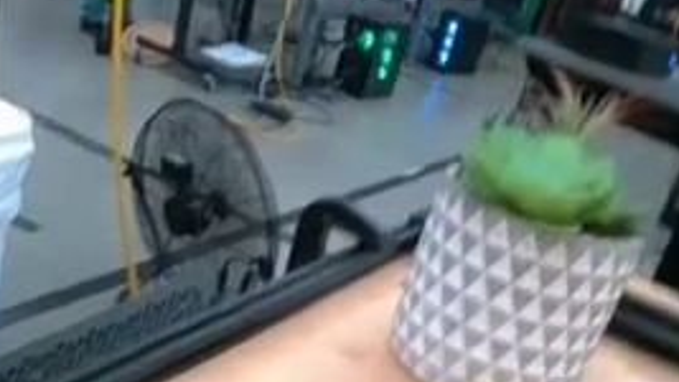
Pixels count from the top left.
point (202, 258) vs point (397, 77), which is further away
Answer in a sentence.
Of point (202, 258) and point (397, 77), the more remote from the camera is point (397, 77).
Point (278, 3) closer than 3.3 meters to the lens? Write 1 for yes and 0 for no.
0
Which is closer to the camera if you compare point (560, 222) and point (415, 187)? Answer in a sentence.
Of point (560, 222) and point (415, 187), nearest the camera position is point (560, 222).
